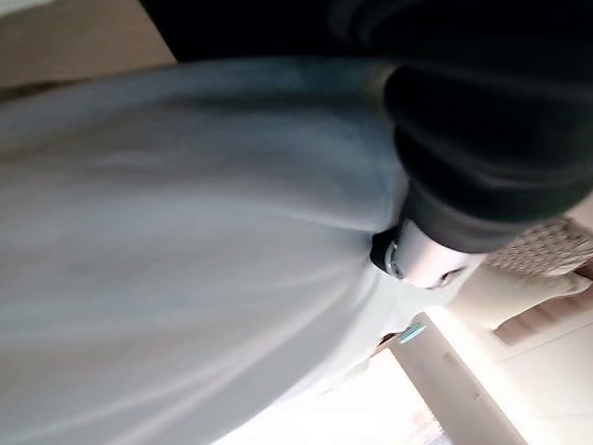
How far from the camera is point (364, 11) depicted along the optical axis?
126 millimetres

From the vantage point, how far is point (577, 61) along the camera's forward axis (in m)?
0.098

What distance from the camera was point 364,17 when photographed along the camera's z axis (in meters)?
0.128

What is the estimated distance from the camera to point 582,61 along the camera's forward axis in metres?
0.098
